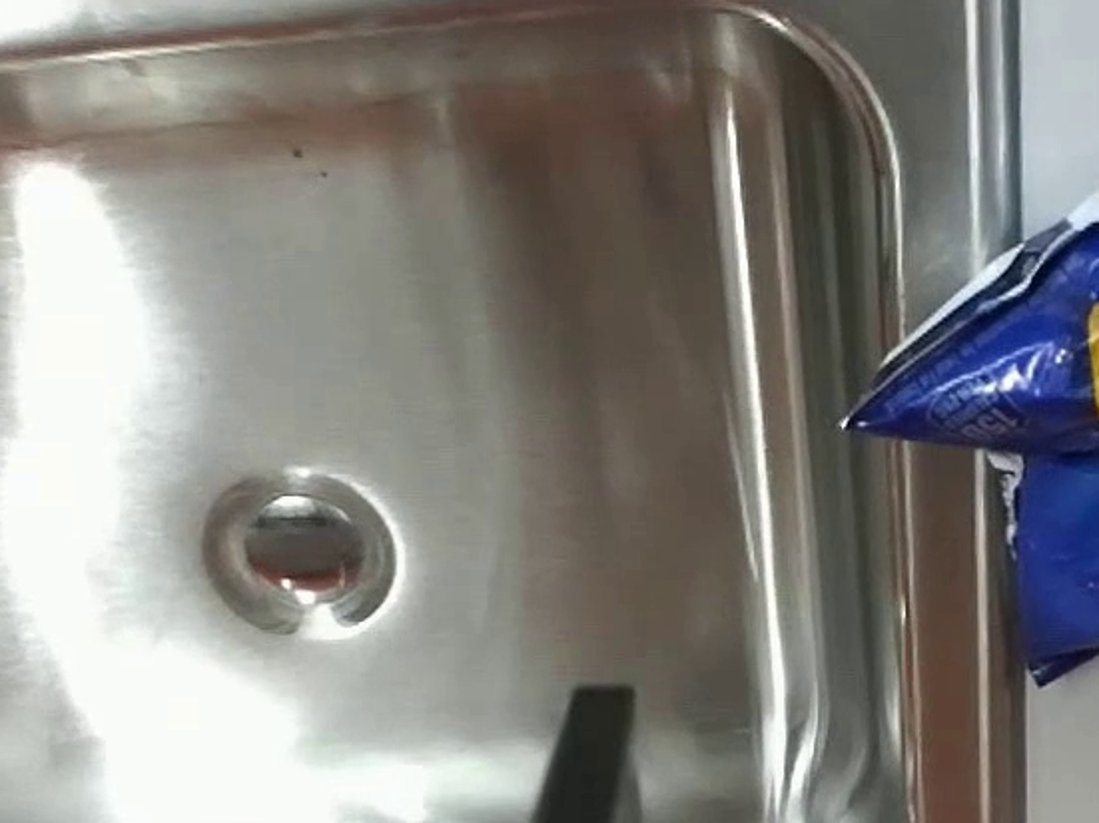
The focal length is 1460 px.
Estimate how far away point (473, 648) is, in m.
0.531
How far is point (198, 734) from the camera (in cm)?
54.6
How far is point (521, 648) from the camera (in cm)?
53.1
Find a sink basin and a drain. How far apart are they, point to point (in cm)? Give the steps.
Sink basin: pixel (188, 309), depth ≈ 47.6 cm
Drain: pixel (294, 539), depth ≈ 51.3 cm
Difference in the image plane ≈ 7.7 cm
Depth difference = 51.3 - 47.6 = 3.7 cm
Distance = sqrt(difference in the image plane^2 + depth difference^2) = sqrt(7.7^2 + 3.7^2) = 8.5 cm
